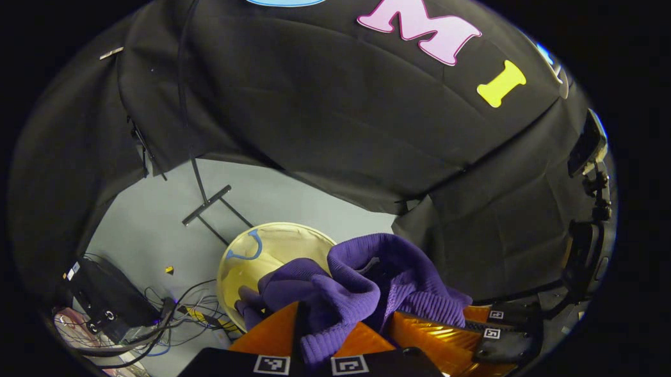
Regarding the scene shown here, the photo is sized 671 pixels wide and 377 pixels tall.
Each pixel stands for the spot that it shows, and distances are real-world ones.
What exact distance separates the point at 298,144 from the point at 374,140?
250 mm

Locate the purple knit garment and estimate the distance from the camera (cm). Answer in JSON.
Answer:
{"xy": [362, 281], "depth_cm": 12.2}

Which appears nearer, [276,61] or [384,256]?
[384,256]

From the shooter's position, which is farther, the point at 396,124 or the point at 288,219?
the point at 288,219

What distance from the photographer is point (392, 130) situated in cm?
54.0

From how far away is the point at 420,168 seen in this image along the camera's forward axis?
2.049ft

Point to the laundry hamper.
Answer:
(279, 243)

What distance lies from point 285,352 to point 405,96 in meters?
0.55

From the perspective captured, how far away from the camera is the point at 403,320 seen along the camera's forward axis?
3.76 inches

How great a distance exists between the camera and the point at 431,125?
0.48 m

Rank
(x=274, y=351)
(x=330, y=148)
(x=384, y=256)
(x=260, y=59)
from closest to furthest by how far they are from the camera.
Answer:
(x=274, y=351) < (x=384, y=256) < (x=260, y=59) < (x=330, y=148)

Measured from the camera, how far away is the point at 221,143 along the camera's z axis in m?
0.70

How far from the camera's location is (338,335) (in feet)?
0.24

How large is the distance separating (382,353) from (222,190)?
87.2 centimetres

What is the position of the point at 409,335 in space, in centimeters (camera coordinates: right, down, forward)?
(4.6, 9.1, 8.2)

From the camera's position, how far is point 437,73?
364 mm

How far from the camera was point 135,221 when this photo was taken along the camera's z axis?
55.9 cm

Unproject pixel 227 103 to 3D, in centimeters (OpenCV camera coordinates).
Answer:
(-33.0, -32.2, 53.9)

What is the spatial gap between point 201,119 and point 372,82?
0.59 meters
